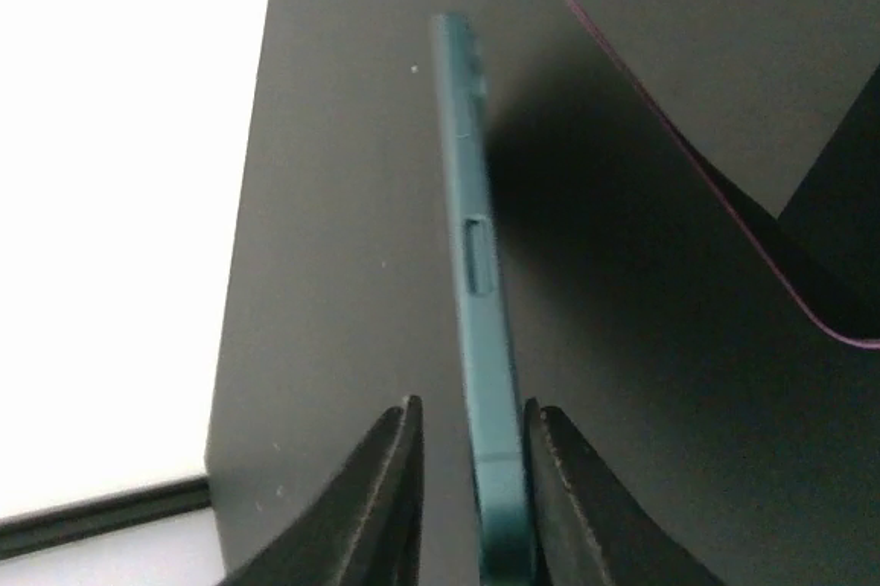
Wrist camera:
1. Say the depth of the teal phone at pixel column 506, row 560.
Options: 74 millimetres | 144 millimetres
74 millimetres
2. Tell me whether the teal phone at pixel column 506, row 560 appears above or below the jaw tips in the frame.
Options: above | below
below
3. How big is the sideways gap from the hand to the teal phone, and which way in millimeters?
Right 4 millimetres.
